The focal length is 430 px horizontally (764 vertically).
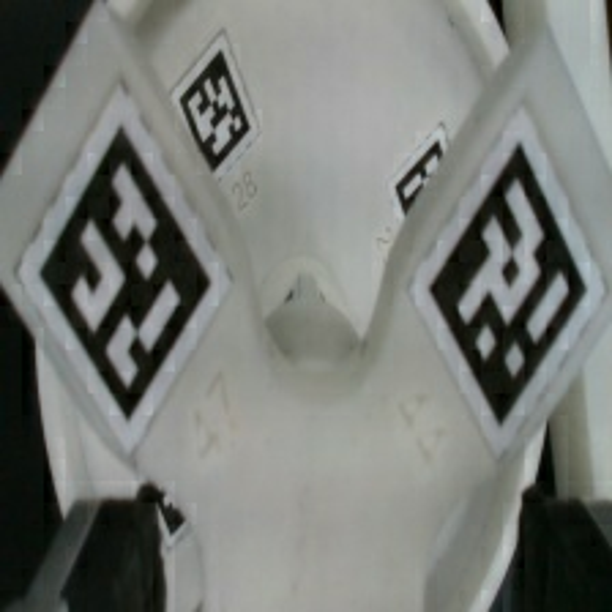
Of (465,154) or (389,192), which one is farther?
(389,192)

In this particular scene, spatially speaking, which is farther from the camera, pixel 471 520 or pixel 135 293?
pixel 471 520

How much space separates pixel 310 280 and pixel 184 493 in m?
0.105

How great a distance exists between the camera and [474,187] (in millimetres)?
73

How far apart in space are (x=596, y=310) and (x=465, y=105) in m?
0.110

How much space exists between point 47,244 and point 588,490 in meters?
0.197

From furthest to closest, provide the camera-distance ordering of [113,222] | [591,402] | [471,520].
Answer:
[471,520] → [591,402] → [113,222]

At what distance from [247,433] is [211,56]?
121 mm

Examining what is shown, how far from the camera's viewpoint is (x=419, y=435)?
7.6 centimetres

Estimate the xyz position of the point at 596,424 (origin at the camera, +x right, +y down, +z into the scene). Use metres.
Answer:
(0.113, 0.028, 0.171)

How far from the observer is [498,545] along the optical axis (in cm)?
18.5

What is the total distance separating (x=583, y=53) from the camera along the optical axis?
154 millimetres

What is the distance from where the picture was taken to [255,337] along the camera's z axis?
0.236ft

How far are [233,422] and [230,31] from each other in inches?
4.76

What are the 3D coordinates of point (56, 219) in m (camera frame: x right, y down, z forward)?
(-0.041, -0.007, 0.069)

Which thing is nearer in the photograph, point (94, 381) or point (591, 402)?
point (94, 381)

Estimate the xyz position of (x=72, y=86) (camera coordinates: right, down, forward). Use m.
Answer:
(-0.036, -0.019, 0.066)

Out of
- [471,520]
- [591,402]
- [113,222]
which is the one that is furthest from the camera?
[471,520]

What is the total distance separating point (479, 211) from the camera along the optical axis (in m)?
0.074

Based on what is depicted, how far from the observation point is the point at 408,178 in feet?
0.589

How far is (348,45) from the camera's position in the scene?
0.173 metres

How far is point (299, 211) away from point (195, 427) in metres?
0.111

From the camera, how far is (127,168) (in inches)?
2.70
